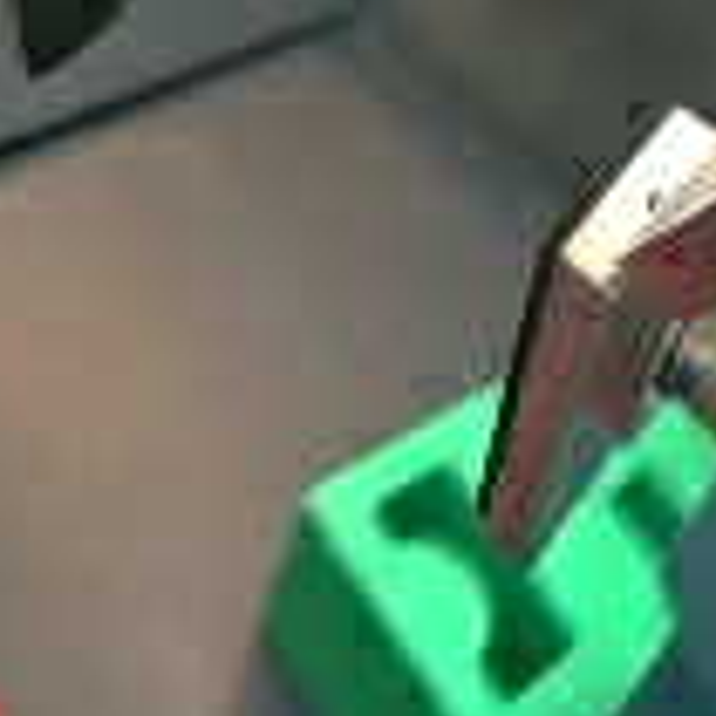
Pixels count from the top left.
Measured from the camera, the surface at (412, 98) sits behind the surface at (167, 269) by fifteen centimetres.
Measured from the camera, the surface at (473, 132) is sixty centimetres away.
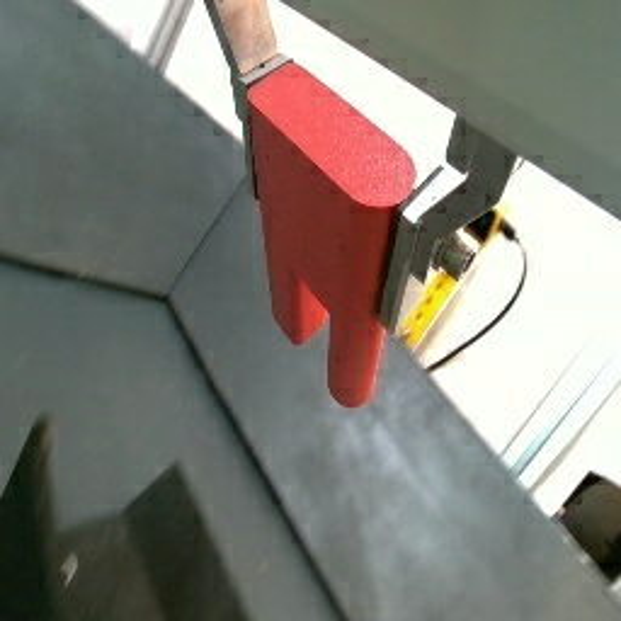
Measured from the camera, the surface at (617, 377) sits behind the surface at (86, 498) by fifteen centimetres.
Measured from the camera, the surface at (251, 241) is fifty-two centimetres away.
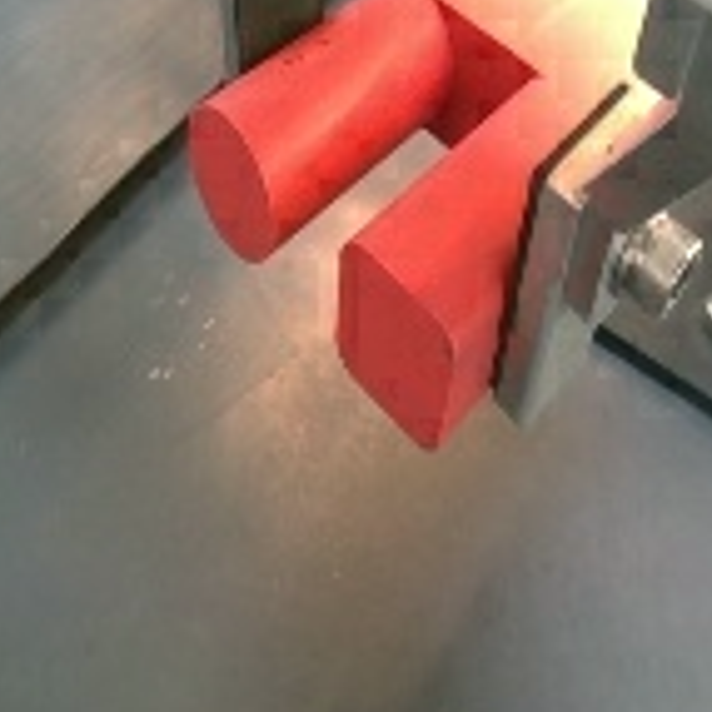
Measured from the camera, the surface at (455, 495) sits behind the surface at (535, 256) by eleven centimetres.
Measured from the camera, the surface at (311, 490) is twenty-three centimetres away.
